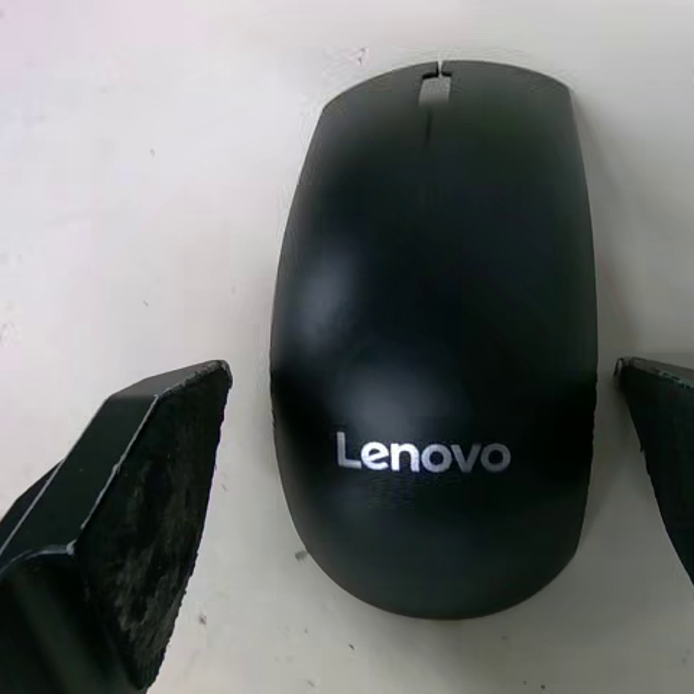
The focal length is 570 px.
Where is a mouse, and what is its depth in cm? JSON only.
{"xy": [434, 346], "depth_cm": 8.5}
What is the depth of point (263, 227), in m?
0.13
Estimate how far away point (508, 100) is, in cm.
10.9
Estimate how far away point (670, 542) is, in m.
0.09
